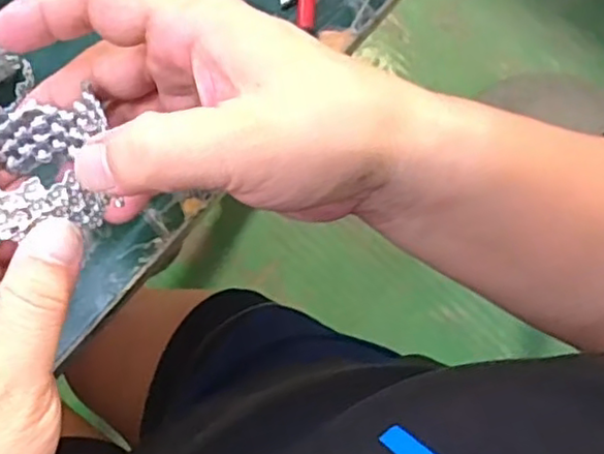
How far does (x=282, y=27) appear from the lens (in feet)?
0.701

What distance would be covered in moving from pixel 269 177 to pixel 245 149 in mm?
11

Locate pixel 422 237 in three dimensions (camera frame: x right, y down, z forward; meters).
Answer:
(0.041, 0.004, 0.250)

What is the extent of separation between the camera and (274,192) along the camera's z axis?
197 millimetres

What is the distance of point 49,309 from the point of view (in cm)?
18.8

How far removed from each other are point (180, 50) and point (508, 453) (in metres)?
0.149

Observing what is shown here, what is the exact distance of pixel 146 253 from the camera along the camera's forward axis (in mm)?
303

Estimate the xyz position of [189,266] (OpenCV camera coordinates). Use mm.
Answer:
(-180, 63, 1043)

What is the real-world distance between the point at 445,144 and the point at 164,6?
0.314 feet

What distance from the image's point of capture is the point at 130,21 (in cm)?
20.8

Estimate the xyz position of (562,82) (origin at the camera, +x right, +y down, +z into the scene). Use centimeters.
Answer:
(39.8, -22.3, 115.2)

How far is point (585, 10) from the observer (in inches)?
49.29

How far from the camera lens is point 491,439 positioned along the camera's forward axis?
0.196 m

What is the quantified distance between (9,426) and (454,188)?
0.507 feet

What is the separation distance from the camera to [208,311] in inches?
20.52

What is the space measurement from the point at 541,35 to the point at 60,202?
1207mm

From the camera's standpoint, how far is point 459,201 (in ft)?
0.748
